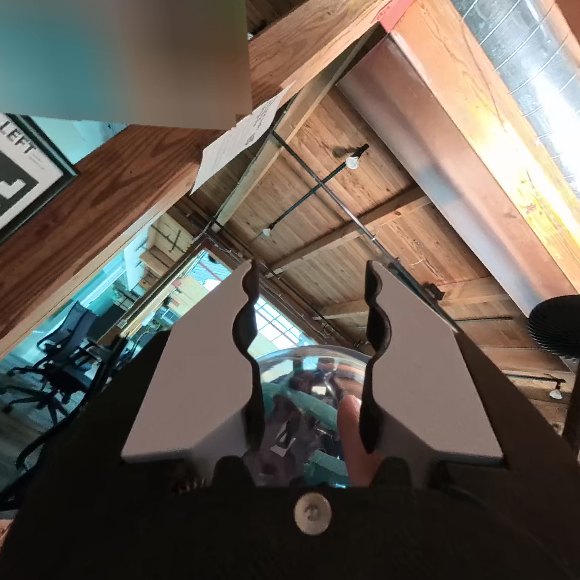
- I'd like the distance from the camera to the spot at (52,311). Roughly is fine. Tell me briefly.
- Depth: 33 inches.
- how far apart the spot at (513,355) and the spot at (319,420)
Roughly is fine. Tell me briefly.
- About 183 inches, straight-line.
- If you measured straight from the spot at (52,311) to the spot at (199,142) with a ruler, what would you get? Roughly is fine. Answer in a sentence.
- That's roughly 23 inches.
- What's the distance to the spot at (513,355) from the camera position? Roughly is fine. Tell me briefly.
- Around 150 inches.
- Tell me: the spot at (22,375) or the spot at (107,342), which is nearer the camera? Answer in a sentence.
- The spot at (22,375) is the nearer one.
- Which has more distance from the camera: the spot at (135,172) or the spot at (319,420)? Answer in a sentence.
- My answer is the spot at (135,172).
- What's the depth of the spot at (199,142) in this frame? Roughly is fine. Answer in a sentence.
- The spot at (199,142) sits about 36 inches away.
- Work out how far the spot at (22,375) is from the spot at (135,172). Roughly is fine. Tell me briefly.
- Estimated: 167 inches.
